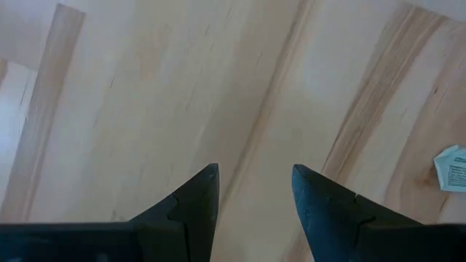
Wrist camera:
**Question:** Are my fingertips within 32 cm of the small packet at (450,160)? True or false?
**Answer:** true

